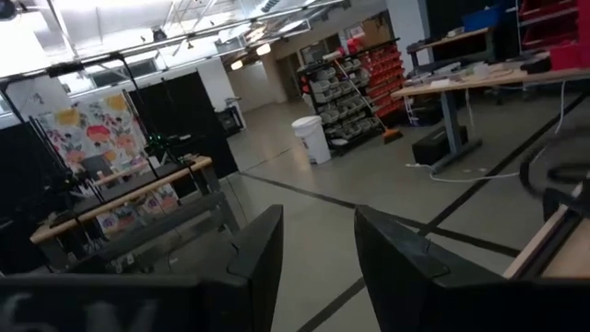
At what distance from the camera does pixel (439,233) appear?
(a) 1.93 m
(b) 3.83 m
(a) 1.93 m
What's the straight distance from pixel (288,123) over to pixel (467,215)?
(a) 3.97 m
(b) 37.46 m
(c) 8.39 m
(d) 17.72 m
(a) 3.97 m
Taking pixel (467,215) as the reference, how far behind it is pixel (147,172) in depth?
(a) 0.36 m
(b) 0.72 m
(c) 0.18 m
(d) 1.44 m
(a) 0.36 m
